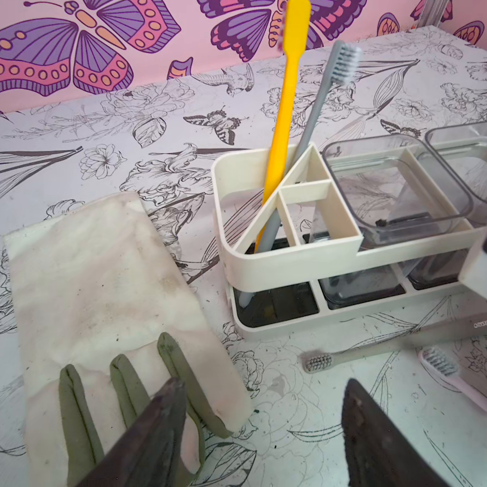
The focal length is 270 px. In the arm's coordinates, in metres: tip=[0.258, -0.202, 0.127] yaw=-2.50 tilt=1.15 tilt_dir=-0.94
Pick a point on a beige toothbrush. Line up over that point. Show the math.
Beige toothbrush: pixel (373, 350)
Spot straight below the gripper: (260, 433)
Offset right in the image ≈ 0.088 m
Offset up in the image ≈ 0.051 m
Image right, in the arm's axes = (cos(yaw), sin(yaw)) = (cos(-2.50), sin(-2.50)) = (-0.801, -0.598)
Image up, in the arm's axes = (-sin(yaw), cos(yaw)) = (0.598, -0.801)
Move = offset right × image right + offset up × image up = 0.088 × (-0.801, -0.598) + 0.051 × (0.598, -0.801) = (-0.040, -0.093) m
Target = tip + move = (0.258, -0.202) + (-0.040, -0.093) = (0.218, -0.295) m
Distance to move = √((-0.040)² + (-0.093)²) = 0.101 m
Already lined up (within 0.02 m)? 0.101 ≥ 0.02, so no
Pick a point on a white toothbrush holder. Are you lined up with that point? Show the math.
White toothbrush holder: pixel (293, 261)
Spot straight below the gripper: (260, 433)
Offset right in the image ≈ 0.014 m
Offset up in the image ≈ 0.058 m
Image right, in the arm's axes = (cos(yaw), sin(yaw)) = (cos(-2.50), sin(-2.50)) = (-0.801, -0.598)
Image up, in the arm's axes = (-sin(yaw), cos(yaw)) = (0.598, -0.801)
Move = offset right × image right + offset up × image up = 0.014 × (-0.801, -0.598) + 0.058 × (0.598, -0.801) = (0.023, -0.055) m
Target = tip + move = (0.258, -0.202) + (0.023, -0.055) = (0.281, -0.257) m
Distance to move = √(0.023² + (-0.055)²) = 0.060 m
Lined up (within 0.02 m)? 0.060 ≥ 0.02, so no
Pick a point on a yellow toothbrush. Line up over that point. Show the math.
Yellow toothbrush: pixel (284, 106)
Spot straight below the gripper: (260, 433)
Offset right in the image ≈ 0.010 m
Offset up in the image ≈ 0.136 m
Image right, in the arm's axes = (cos(yaw), sin(yaw)) = (cos(-2.50), sin(-2.50)) = (-0.801, -0.598)
Image up, in the arm's axes = (-sin(yaw), cos(yaw)) = (0.598, -0.801)
Move = offset right × image right + offset up × image up = 0.010 × (-0.801, -0.598) + 0.136 × (0.598, -0.801) = (0.073, -0.115) m
Target = tip + move = (0.258, -0.202) + (0.073, -0.115) = (0.331, -0.317) m
Distance to move = √(0.073² + (-0.115)²) = 0.136 m
Already lined up (within 0.02 m)? 0.136 ≥ 0.02, so no
